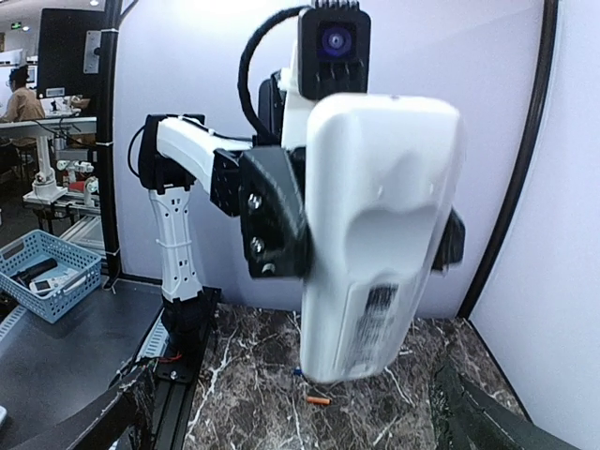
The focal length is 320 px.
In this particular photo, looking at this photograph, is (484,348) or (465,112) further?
(484,348)

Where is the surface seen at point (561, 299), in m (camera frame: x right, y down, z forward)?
(0.589, 0.160, 0.516)

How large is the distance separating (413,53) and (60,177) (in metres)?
1.328

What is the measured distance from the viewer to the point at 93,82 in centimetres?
66.8

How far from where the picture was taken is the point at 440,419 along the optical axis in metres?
0.083

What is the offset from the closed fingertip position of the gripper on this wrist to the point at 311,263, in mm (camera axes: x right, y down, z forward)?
(6, -40, 7)

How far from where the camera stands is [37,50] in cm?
51.1

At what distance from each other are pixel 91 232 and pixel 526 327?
1.295 metres

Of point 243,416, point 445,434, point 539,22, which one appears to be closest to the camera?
point 445,434

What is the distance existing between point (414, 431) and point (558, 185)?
0.622 metres

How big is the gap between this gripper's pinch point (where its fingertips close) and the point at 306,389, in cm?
53.6

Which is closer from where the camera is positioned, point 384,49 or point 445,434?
point 445,434

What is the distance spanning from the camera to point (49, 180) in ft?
3.355

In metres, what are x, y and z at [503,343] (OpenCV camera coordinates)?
(0.553, 0.305, 0.671)

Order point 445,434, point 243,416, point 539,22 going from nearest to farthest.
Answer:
point 445,434 < point 243,416 < point 539,22

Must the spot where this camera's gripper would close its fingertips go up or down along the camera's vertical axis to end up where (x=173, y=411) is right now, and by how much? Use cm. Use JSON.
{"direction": "down", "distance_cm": 26.7}

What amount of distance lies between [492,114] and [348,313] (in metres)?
0.779

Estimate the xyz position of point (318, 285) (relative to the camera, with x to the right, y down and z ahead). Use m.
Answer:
(0.009, 0.019, 0.102)

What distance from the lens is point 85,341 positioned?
55.0 centimetres

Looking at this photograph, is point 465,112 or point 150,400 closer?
point 150,400

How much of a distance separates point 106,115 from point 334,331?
70.0 cm

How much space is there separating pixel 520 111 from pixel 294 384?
32.93 inches

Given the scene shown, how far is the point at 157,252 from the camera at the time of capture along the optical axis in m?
0.768

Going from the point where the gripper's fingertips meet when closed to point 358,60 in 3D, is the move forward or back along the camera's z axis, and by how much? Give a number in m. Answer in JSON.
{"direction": "forward", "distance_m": 0.054}

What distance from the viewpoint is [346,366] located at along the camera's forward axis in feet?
0.379

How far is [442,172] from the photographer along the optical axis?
0.081 meters

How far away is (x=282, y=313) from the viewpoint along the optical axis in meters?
0.766
